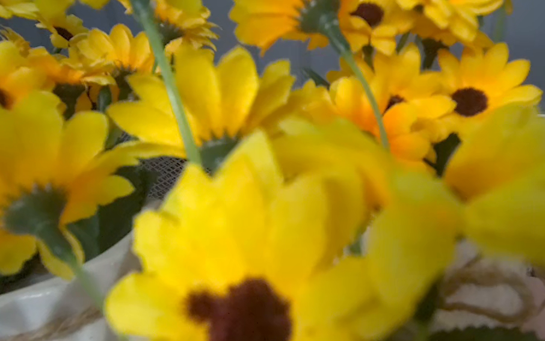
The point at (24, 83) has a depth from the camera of 0.142 meters.
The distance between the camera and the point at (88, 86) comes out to 0.155 meters.
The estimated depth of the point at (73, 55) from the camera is 0.177 meters.
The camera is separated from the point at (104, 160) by 0.104 meters.
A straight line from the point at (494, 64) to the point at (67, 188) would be 0.124 meters long.
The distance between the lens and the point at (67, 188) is 0.102 meters.
